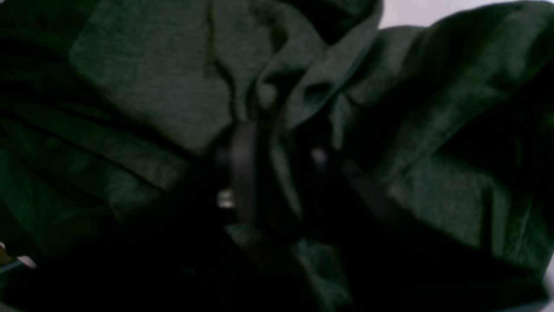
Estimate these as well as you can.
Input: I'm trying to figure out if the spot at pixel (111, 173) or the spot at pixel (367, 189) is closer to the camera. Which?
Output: spot at pixel (367, 189)
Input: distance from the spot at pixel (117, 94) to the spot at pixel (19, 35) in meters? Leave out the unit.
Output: 0.075
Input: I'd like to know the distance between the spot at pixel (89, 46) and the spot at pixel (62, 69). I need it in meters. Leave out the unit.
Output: 0.022
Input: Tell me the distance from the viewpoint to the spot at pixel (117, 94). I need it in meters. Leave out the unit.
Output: 0.115
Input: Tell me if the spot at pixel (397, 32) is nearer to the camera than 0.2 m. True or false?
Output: True
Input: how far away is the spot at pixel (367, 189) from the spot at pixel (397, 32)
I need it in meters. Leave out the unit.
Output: 0.073
